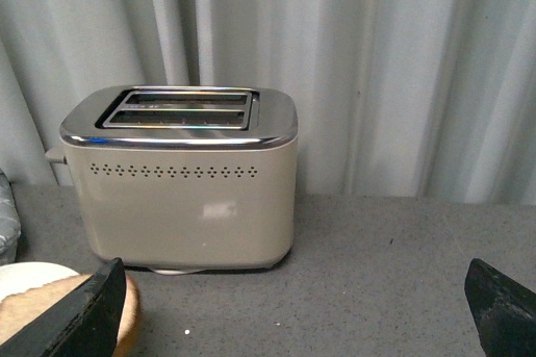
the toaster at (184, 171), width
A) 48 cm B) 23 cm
B)
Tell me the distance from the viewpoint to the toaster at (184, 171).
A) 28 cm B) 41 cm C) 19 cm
B)
